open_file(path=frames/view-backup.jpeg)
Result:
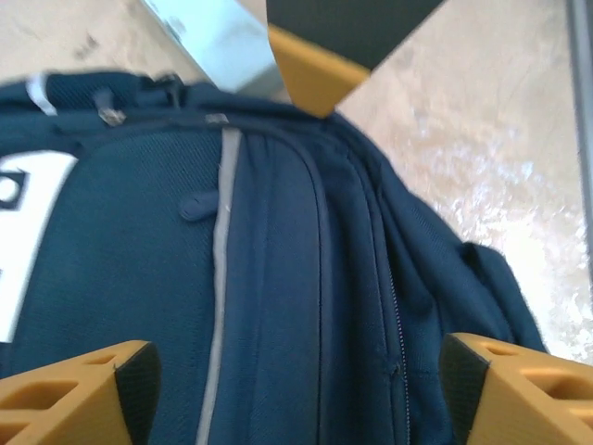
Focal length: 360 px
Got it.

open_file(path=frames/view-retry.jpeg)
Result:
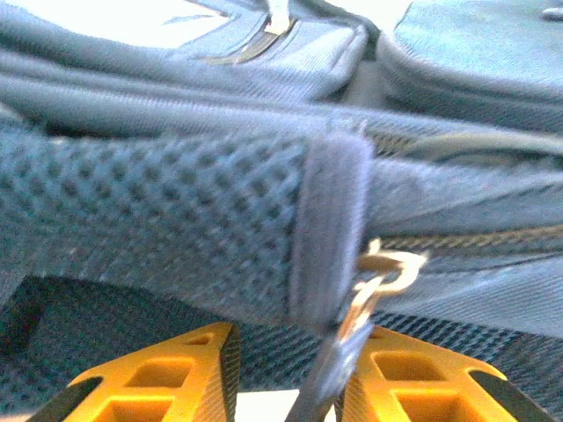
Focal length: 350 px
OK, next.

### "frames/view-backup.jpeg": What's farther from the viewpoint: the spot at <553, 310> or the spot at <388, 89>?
spot at <388, 89>

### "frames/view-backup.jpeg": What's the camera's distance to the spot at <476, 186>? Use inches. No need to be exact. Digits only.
10

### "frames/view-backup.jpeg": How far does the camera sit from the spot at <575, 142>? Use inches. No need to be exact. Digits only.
10

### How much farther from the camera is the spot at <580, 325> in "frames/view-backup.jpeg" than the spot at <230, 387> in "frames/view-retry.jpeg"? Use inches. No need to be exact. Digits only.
5

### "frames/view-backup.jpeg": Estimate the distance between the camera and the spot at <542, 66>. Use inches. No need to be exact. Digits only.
11

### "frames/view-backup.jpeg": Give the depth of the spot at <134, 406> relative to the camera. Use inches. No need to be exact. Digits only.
3

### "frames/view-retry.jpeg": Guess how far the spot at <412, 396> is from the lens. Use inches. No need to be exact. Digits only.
2

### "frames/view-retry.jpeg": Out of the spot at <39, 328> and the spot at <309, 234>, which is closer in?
spot at <309, 234>

